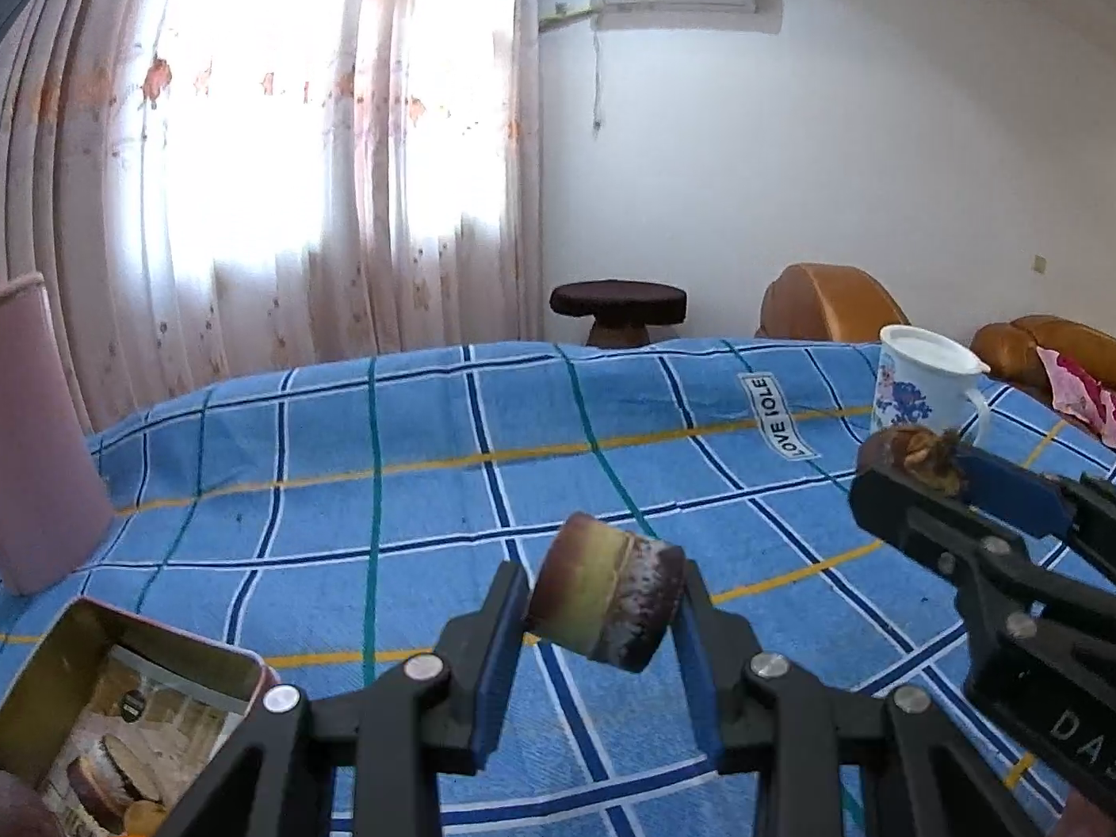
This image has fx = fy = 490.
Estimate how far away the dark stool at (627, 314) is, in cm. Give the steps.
Real size ≈ 54.5 cm
Edges: (559, 314), (685, 314)
Apparent size = 685 - 559 = 126 px
Distance = focal length * real size / apparent size = 490 * 54.5 / 126 = 211.9 cm
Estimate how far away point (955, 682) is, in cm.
15.9
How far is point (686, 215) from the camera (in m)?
2.210
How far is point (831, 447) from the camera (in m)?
0.373
